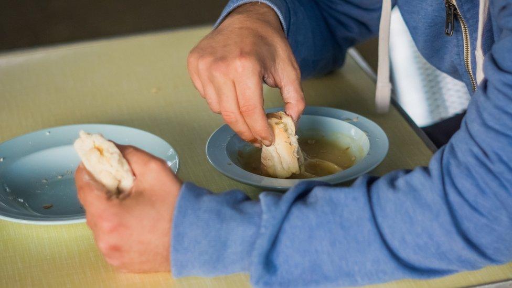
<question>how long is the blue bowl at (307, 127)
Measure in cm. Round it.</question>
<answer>Roughly 21cm.</answer>
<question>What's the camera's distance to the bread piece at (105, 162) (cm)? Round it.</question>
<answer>Roughly 83cm.</answer>
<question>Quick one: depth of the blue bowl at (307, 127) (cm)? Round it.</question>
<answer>It's roughly 105cm from the lens.</answer>
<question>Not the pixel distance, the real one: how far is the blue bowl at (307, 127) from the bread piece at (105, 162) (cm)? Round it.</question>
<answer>That's roughly 31cm.</answer>
